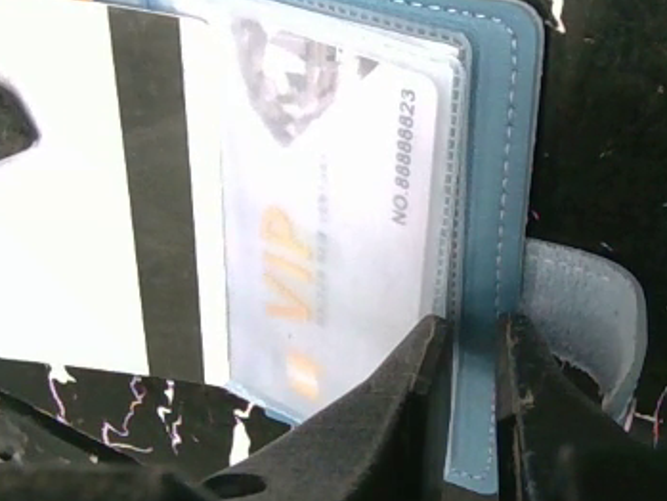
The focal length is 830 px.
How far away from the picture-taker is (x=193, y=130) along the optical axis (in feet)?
0.534

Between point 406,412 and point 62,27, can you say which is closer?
point 406,412

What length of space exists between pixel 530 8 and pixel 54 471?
10.1 centimetres

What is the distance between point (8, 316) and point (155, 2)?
8.3 centimetres

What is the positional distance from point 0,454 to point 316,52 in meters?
0.220

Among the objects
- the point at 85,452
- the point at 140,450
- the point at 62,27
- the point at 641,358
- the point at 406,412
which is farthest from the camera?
the point at 85,452

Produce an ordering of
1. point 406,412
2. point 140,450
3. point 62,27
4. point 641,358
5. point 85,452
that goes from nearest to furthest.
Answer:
point 406,412
point 641,358
point 62,27
point 140,450
point 85,452

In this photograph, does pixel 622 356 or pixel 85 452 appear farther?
pixel 85 452

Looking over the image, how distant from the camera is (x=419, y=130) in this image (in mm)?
135

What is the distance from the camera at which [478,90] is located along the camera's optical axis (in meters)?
0.128

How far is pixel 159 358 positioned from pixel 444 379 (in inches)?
3.32

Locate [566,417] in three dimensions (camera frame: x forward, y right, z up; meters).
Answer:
(0.092, 0.026, -0.019)

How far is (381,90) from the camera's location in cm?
13.5

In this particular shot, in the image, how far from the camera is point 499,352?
138 mm

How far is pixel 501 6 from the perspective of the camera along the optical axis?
120 mm

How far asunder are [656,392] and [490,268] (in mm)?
37

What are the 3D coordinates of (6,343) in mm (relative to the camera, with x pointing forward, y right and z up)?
(205, -71, -21)

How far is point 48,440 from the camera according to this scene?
28.6 centimetres

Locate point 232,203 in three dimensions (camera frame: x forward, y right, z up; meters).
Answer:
(0.166, -0.018, 0.009)

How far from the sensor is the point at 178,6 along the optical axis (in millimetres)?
154

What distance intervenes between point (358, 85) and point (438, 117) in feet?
0.050

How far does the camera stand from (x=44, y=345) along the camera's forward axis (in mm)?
204

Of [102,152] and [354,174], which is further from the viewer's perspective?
[102,152]
